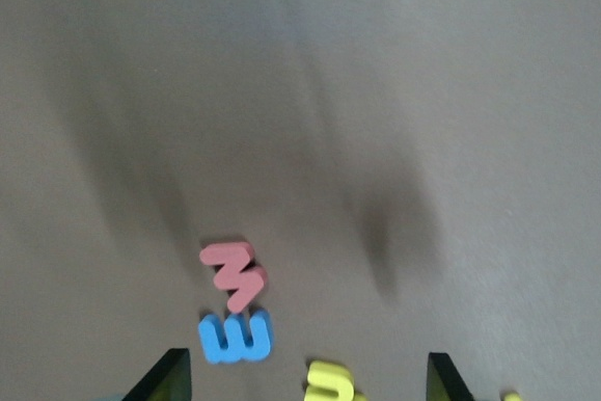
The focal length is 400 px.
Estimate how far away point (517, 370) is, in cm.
19.7
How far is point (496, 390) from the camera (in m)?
0.20
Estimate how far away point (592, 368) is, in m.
0.19
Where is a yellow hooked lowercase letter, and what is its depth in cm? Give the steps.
Position in the image: (336, 392)
Edge pixels: (307, 384), (365, 395)
Apparent size = sqrt((365 - 307)^2 + (395 - 384)^2) = 59 px
Real size: about 3.1 cm
Distance from the camera = focal length * real size / apparent size = 400 * 3.1 / 59 = 21.0 cm
